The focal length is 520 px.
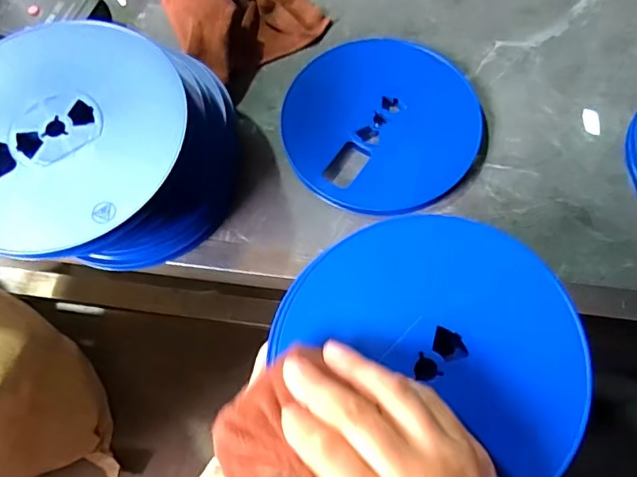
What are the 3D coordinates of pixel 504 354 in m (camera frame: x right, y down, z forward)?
(0.105, 0.066, 0.290)

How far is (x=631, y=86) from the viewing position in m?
0.47

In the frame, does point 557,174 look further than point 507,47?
No

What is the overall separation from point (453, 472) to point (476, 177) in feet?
0.90

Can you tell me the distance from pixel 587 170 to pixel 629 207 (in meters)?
0.05

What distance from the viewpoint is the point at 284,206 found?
448 millimetres

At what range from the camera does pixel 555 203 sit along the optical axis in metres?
0.43

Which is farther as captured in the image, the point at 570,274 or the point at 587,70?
the point at 587,70

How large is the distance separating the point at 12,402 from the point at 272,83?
1.355 ft

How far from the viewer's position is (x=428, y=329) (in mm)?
299

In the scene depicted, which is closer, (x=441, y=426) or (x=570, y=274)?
(x=441, y=426)

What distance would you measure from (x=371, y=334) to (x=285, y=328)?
51 millimetres

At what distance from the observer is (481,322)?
0.964 feet

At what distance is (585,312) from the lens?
0.40m

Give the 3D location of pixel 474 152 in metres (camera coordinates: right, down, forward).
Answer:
(0.133, -0.073, 0.438)

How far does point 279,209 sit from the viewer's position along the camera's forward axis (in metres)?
0.45

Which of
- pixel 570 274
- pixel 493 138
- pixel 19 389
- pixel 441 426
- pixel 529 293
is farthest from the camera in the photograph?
pixel 19 389

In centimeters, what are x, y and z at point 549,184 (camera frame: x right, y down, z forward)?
(19.7, -4.6, 43.7)

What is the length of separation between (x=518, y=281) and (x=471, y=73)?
0.26 meters

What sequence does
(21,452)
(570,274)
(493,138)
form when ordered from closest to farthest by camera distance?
(570,274)
(493,138)
(21,452)

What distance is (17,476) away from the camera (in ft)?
2.10

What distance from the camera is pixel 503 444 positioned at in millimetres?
284

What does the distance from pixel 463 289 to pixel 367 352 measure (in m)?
0.07
